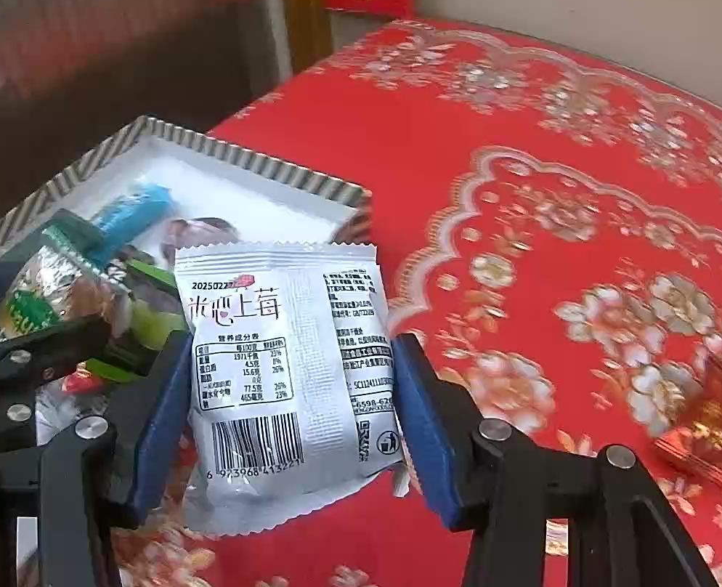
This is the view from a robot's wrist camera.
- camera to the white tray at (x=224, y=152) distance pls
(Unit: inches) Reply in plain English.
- About 11.9 inches.
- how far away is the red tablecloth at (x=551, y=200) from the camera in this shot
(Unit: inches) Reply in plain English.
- Depth: 12.3 inches.
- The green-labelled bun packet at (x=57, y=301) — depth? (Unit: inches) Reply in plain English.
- Close to 5.7 inches.
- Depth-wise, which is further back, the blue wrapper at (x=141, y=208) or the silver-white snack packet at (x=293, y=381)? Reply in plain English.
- I think the blue wrapper.
